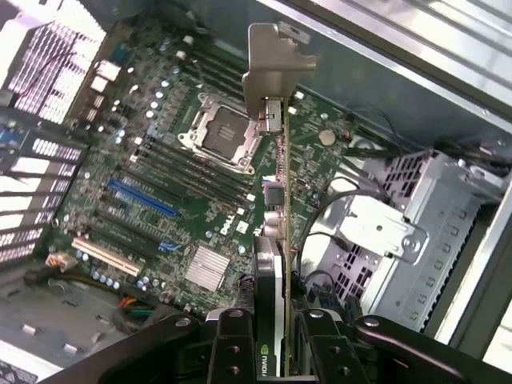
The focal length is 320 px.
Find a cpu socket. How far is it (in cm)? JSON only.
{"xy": [222, 136], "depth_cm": 38.5}
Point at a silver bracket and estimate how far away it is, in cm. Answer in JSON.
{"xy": [374, 226], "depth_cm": 31.3}
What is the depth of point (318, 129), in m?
0.392
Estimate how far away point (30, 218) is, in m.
0.338
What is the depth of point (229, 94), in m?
0.386
